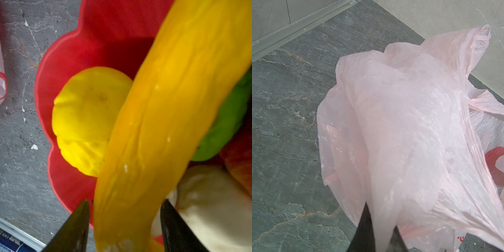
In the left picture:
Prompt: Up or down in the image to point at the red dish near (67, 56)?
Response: up

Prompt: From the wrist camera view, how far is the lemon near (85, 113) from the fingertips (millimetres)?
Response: 63

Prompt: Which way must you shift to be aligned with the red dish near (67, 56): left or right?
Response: left

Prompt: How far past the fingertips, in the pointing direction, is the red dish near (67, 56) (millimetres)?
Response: 50

